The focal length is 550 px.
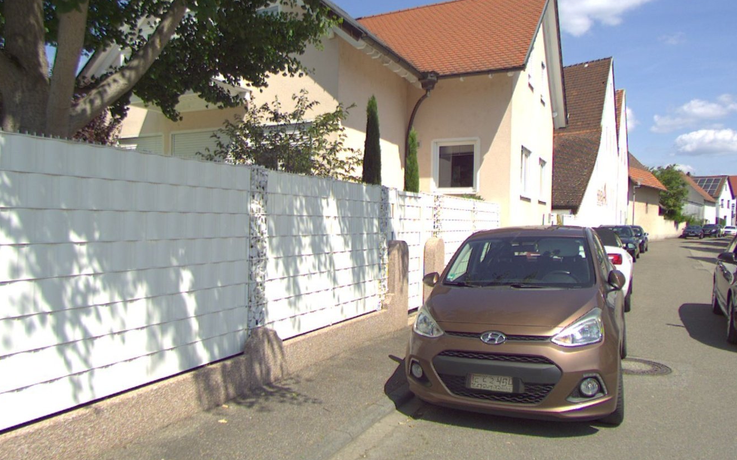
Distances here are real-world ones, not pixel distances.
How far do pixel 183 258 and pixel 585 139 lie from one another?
29.0 meters

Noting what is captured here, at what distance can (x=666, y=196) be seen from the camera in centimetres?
6231

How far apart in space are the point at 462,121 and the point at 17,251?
42.3ft

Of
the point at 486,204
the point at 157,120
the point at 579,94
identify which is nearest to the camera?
the point at 486,204

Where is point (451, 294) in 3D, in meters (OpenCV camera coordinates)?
(0.69, 0.53, 4.80)

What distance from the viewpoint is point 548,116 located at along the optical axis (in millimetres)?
19316

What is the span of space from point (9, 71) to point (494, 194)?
38.9 feet

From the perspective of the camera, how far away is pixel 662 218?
55.9 meters

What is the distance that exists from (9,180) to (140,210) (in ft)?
3.10

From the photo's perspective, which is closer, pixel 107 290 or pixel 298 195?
pixel 107 290

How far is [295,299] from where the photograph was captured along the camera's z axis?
5605 mm

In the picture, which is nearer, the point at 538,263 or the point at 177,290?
the point at 177,290

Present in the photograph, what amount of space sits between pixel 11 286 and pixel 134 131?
12525mm

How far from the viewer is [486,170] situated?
1450cm

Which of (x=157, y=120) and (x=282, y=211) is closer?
(x=282, y=211)

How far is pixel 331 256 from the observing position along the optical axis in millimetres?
6319

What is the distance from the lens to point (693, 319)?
9077mm

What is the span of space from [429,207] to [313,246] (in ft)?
13.0

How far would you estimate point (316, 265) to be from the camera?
5.95m

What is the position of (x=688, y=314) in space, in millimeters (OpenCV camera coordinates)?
(5148, 1312, 9587)

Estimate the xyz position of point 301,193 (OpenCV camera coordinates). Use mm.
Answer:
(-699, -364, 5668)

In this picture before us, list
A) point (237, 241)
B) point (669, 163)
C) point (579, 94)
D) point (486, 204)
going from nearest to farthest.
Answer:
point (237, 241)
point (486, 204)
point (579, 94)
point (669, 163)

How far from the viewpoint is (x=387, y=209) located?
302 inches
